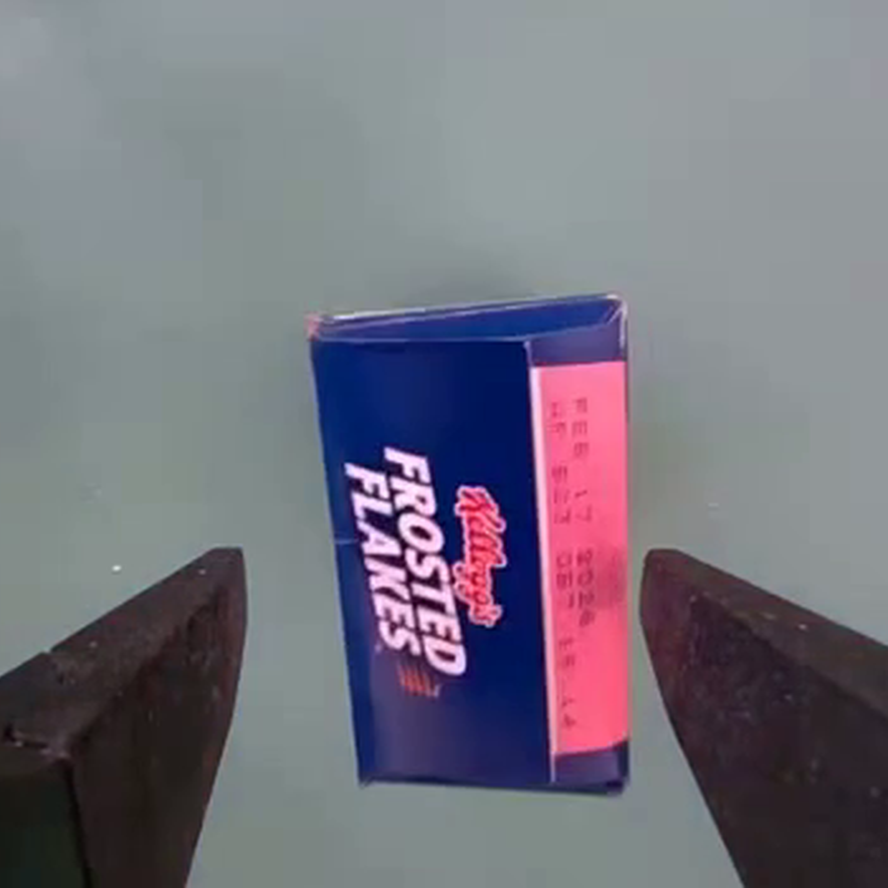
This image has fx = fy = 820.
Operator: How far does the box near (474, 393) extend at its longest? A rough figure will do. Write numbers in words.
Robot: three inches
